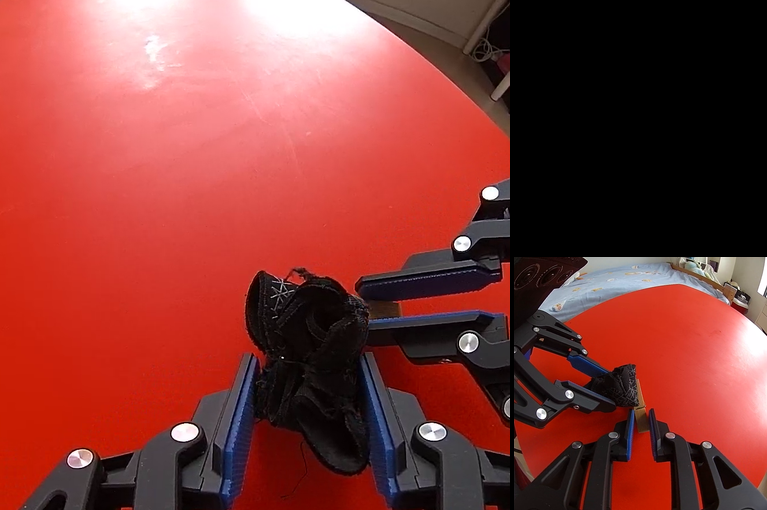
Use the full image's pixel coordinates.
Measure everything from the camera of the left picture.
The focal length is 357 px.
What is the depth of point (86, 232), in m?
0.13
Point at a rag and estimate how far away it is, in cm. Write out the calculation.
Location: (310, 349)
Opposite edges: (261, 371), (359, 371)
Apparent span = 359 - 261 = 98 px
Physical span: about 3.0 cm
Depth = focal length * physical span / apparent span = 357 * 3.0 / 98 = 10.9 cm
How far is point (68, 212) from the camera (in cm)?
13.5
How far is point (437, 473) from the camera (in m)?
0.07
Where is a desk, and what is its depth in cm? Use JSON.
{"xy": [85, 188], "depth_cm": 14.2}
